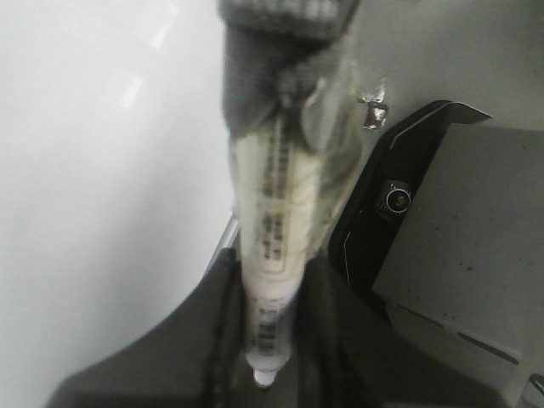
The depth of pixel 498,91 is 1.05 metres.
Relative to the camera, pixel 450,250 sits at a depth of 0.67 metres.
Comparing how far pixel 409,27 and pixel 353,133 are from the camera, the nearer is pixel 353,133.
